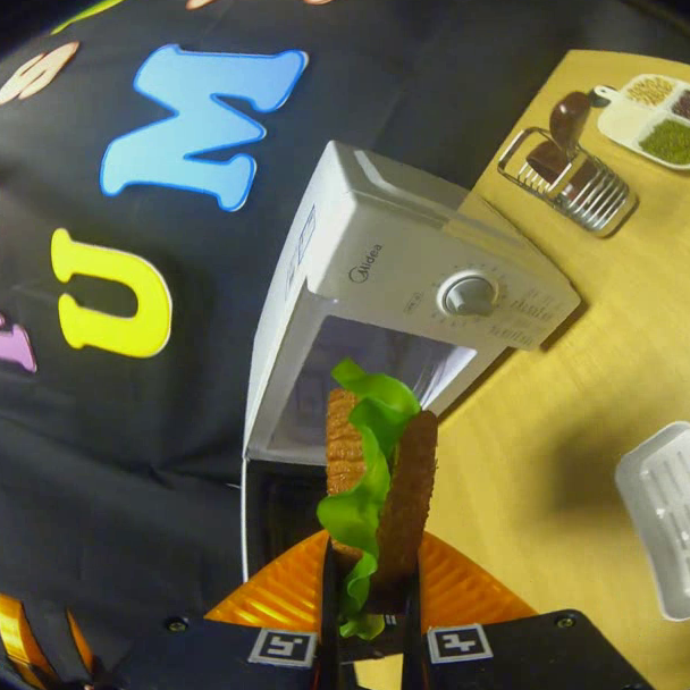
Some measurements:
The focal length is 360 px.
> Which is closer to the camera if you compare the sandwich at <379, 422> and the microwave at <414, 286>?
I'd say the sandwich.
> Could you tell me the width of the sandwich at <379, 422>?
roughly 0.034 metres
